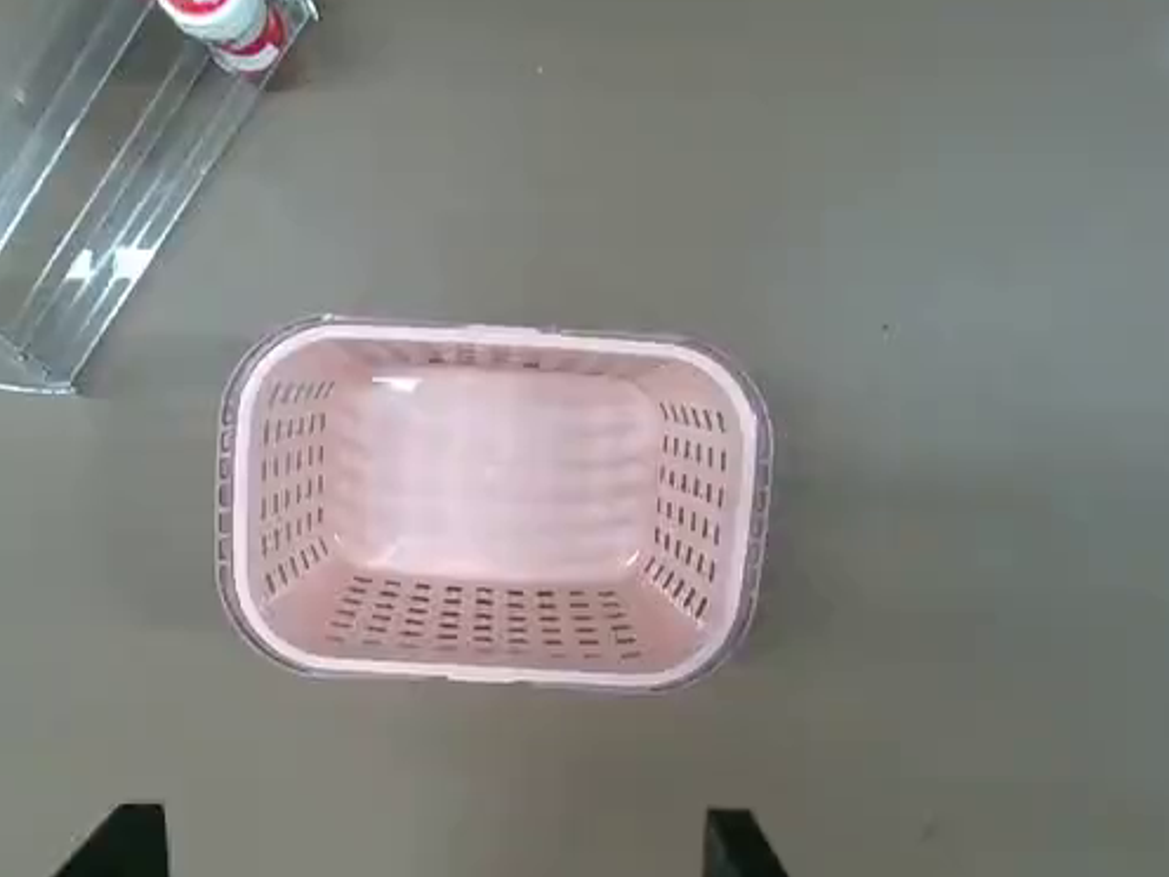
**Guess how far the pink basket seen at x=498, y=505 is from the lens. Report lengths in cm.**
67.1 cm

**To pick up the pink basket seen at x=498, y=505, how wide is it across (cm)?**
19.7 cm

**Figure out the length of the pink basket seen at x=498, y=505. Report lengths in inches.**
11.7 in

